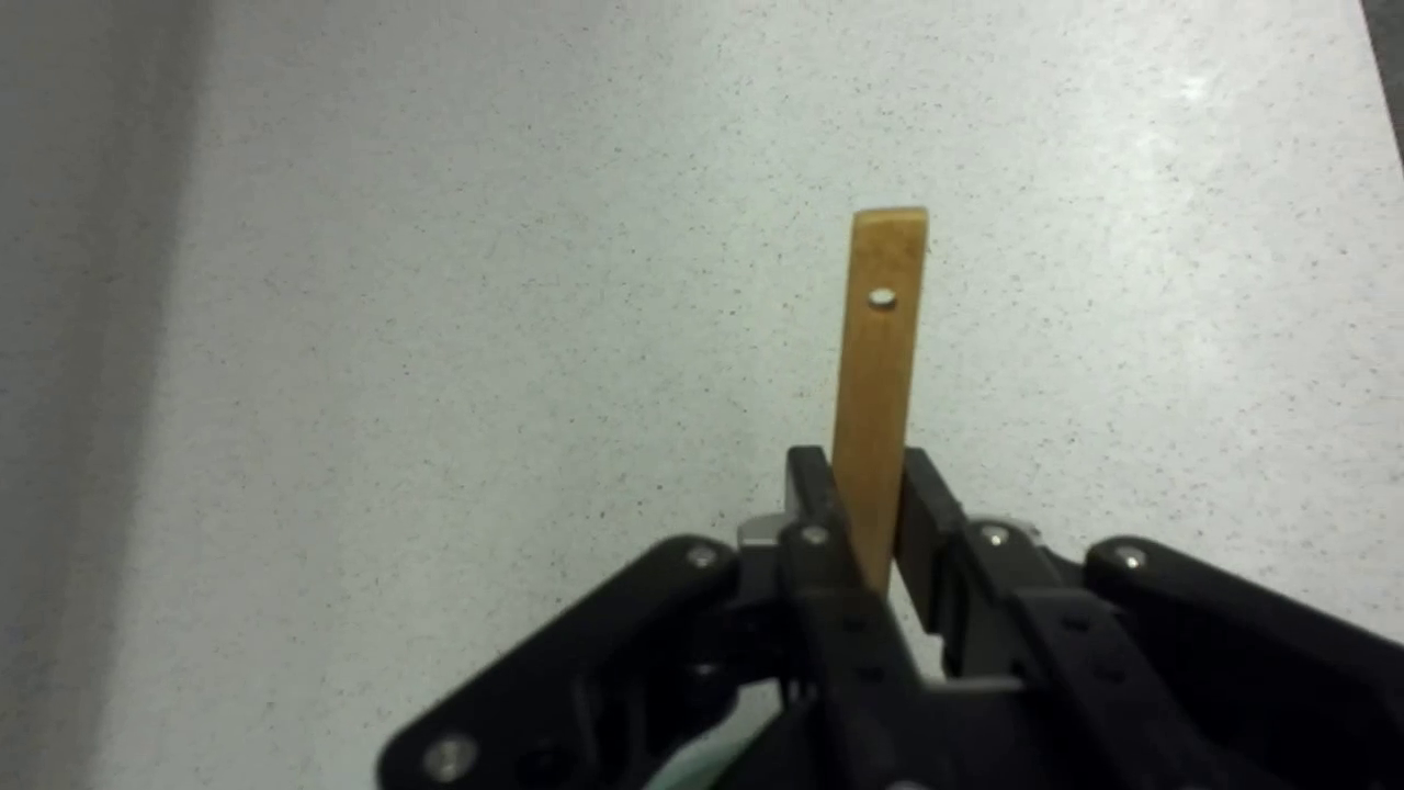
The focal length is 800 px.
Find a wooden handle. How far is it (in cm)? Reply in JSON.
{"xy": [884, 259], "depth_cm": 14.1}
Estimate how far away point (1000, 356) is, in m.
0.319
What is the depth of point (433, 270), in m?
0.415
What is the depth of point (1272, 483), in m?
0.281
